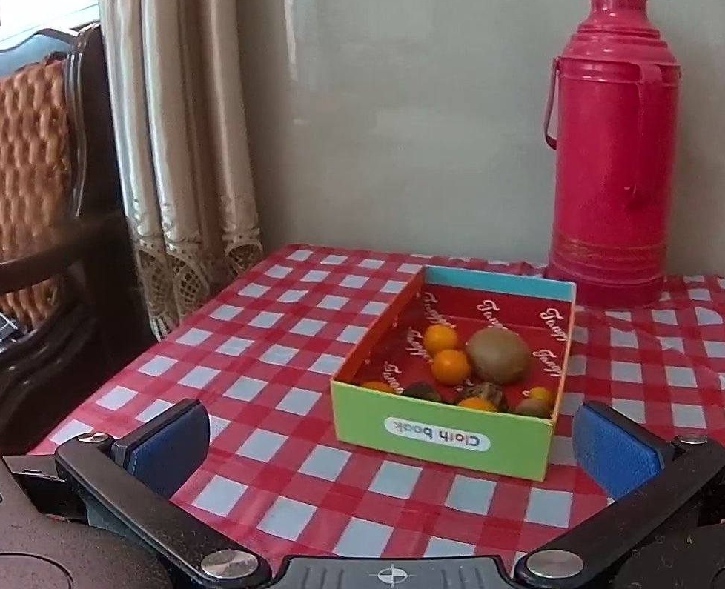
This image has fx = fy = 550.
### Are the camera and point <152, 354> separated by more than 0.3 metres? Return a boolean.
True

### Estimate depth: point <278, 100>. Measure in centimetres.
Somewhere near 82.6 centimetres.

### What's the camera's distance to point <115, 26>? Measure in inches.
Roughly 27.9 inches.

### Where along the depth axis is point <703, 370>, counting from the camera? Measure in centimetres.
Its depth is about 47.1 centimetres.

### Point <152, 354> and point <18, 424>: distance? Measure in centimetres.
Roughly 34.1 centimetres in a straight line.

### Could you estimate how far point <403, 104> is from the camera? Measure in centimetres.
Roughly 75.8 centimetres from the viewpoint.

